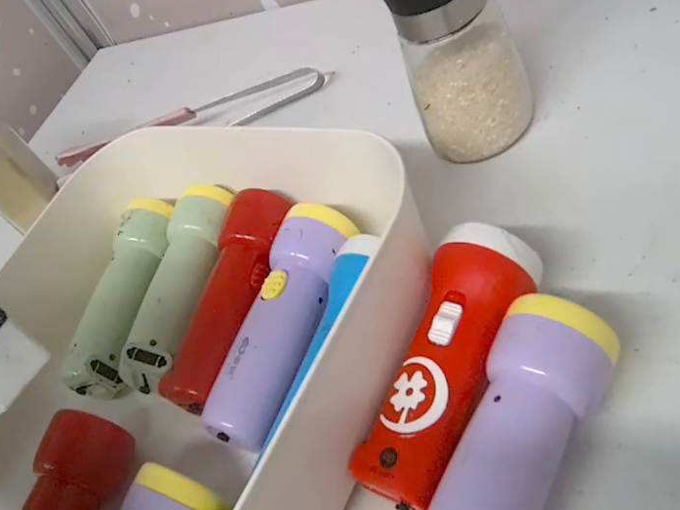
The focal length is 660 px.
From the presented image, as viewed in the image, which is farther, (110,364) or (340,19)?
(340,19)

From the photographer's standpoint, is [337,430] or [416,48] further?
[416,48]

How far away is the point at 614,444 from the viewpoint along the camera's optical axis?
0.25 meters

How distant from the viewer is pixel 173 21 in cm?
75.4

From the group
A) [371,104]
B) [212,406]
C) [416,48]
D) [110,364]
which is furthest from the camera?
[371,104]

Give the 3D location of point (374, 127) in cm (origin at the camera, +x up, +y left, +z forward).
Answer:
(7.9, -2.3, 45.0)

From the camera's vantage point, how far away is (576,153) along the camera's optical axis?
0.36 metres

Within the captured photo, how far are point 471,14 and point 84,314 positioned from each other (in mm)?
268

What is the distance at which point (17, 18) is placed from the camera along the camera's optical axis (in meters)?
0.76

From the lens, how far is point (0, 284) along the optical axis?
1.276ft

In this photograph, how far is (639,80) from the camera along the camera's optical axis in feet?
1.22

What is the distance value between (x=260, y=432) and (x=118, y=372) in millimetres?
122

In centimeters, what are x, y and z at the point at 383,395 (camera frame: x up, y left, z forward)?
(-5.8, -1.9, 28.3)

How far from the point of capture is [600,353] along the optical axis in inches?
9.54

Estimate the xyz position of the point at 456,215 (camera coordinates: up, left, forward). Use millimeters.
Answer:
(20, -64, 367)

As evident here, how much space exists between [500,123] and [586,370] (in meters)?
0.16

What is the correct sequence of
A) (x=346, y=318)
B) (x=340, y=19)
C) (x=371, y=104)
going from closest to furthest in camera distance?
(x=346, y=318) → (x=371, y=104) → (x=340, y=19)

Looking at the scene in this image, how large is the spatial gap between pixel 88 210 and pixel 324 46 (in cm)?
23.1

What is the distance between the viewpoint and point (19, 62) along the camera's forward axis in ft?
2.50

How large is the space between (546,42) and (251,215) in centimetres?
21.5

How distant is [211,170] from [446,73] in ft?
0.48

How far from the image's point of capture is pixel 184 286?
375 millimetres

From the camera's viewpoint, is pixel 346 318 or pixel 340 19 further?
pixel 340 19
